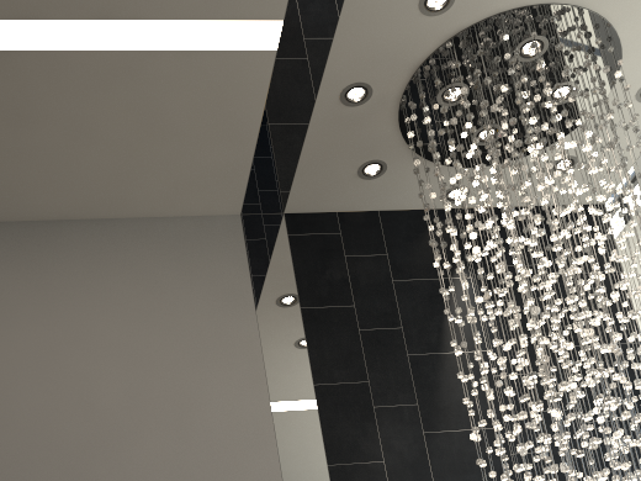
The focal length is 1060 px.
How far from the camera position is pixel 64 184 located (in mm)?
6887

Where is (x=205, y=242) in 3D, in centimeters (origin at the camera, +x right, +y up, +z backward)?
(-76, -1, -728)

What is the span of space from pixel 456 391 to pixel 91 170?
2669 mm

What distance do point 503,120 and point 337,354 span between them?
65.3 inches

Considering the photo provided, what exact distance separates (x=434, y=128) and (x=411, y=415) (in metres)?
1.74

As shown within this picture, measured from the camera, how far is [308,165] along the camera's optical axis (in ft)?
23.6

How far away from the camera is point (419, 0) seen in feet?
20.6

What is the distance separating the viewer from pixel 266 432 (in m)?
6.57

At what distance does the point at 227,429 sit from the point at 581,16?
299cm

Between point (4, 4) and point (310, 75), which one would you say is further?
point (310, 75)

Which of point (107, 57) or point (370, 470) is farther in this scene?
point (370, 470)

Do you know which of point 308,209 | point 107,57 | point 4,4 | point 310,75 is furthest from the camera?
point 308,209

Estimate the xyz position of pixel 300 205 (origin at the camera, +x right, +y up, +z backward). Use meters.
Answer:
(-0.14, 0.22, -7.51)

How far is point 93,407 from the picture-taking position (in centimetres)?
643

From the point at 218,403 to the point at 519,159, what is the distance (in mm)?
2569

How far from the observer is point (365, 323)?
718cm

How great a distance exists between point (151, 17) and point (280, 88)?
0.91 m

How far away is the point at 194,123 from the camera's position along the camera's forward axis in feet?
21.9

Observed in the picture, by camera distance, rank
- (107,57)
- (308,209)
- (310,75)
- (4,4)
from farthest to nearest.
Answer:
1. (308,209)
2. (310,75)
3. (107,57)
4. (4,4)

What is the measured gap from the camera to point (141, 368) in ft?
21.8

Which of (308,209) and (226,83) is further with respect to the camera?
(308,209)

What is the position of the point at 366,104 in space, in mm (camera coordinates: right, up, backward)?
(259, 753, -6833)

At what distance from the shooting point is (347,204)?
7593 mm
